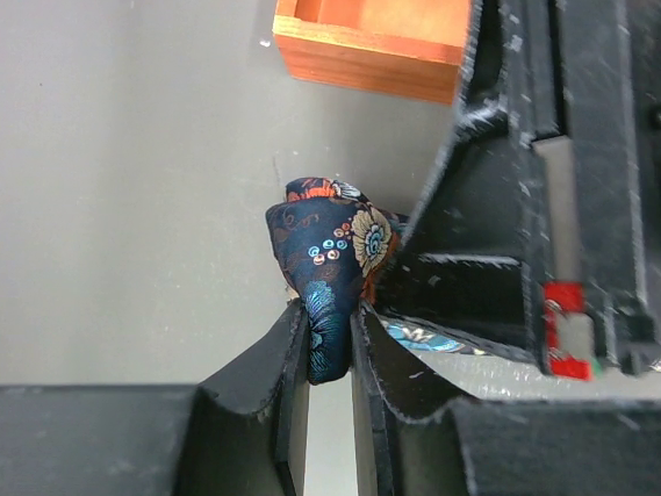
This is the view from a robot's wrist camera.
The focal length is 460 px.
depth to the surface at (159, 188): 21.8 cm
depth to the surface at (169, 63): 21.6 cm
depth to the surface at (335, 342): 12.8 cm
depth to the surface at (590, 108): 8.2 cm
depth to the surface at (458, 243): 13.7 cm
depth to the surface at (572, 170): 8.8 cm
